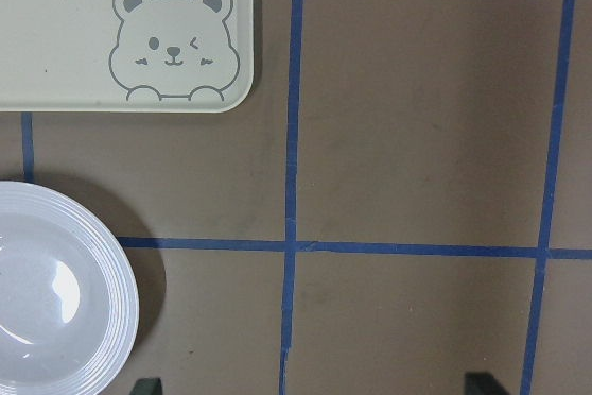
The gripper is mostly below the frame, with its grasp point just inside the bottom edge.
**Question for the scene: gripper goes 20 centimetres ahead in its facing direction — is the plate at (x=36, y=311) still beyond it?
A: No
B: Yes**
B: Yes

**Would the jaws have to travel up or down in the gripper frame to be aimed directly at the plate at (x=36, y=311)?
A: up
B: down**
B: down

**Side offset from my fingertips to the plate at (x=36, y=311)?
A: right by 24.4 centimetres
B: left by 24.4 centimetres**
B: left by 24.4 centimetres

